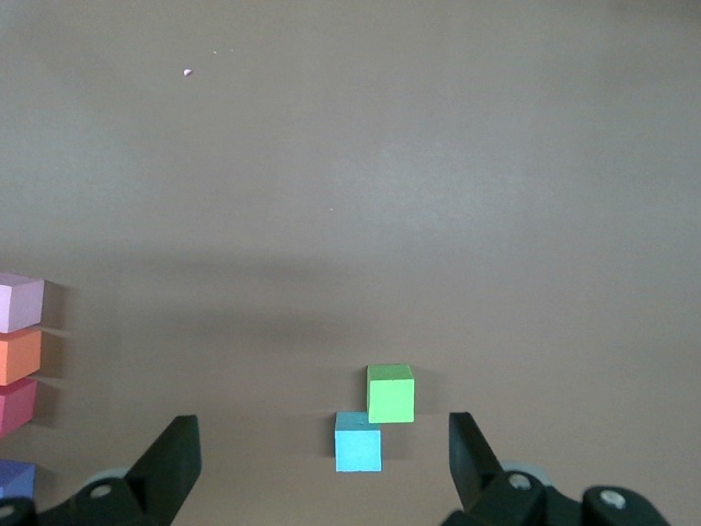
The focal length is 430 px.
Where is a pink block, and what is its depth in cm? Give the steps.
Pixel: (18, 397)
Edge pixels: (18, 380), (18, 427)
Size in the image = 427 - 380 = 47 px
Actual size ~ 6.6 cm
Distance = focal length * actual size / size in the image = 430 * 6.6 / 47 = 60.4 cm
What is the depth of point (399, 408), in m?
0.559
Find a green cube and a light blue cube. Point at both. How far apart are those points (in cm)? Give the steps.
Green cube: at (390, 382), depth ~ 55.7 cm
Light blue cube: at (358, 437), depth ~ 56.6 cm
Gap across the image ~ 8.7 cm
Depth gap = 56.6 - 55.7 = 0.9 cm
Total distance = sqrt(gap across the image**2 + depth gap**2) = sqrt(8.7**2 + 0.9**2) = 8.7 cm
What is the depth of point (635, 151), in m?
0.581
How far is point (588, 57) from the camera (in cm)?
56.8
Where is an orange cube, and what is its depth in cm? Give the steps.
Pixel: (20, 345)
Edge pixels: (20, 330), (20, 378)
Size in the image = 378 - 330 = 48 px
Actual size ~ 6.6 cm
Distance = focal length * actual size / size in the image = 430 * 6.6 / 48 = 59.1 cm
